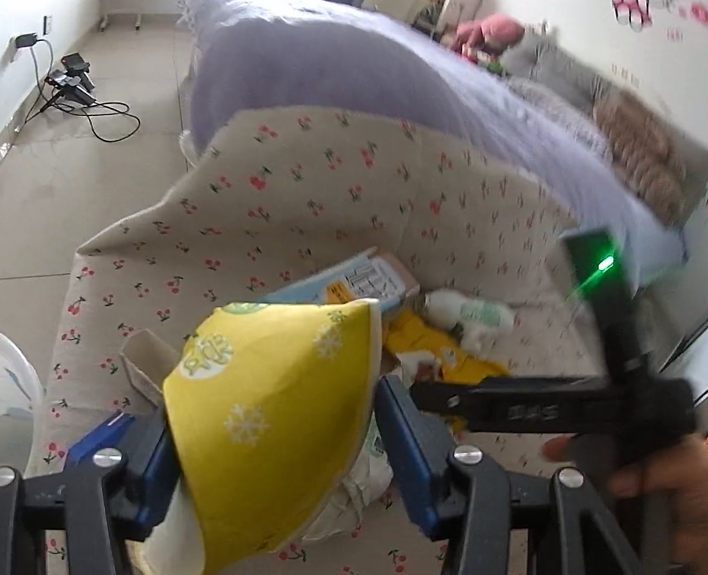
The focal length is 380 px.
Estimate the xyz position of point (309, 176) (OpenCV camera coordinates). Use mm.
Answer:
(-33, -85, 277)

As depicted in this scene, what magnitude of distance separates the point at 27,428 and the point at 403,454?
0.433m

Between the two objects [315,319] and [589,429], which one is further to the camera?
[589,429]

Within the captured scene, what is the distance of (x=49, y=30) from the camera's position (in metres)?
0.838

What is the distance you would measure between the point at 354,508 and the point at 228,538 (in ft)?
0.408

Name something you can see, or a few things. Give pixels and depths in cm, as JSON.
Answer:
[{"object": "crumpled yellow paper bowl", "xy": [276, 387], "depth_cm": 9.2}, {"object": "purple cover", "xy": [332, 65], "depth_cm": 26.8}]

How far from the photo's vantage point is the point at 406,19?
246.7 centimetres

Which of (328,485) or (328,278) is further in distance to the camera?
(328,278)

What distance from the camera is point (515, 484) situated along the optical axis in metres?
0.073

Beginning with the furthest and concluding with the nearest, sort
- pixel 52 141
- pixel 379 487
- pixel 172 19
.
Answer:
pixel 172 19 → pixel 52 141 → pixel 379 487

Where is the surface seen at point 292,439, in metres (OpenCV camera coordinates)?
(-0.015, 0.040, 0.092)

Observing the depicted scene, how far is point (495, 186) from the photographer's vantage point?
0.339 meters

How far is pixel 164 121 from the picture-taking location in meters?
1.043

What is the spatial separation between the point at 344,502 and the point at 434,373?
0.121m

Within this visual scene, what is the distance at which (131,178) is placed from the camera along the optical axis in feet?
2.664

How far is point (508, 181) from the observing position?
34.8cm

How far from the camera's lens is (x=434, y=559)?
21.7 cm

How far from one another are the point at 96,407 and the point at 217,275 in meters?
0.154
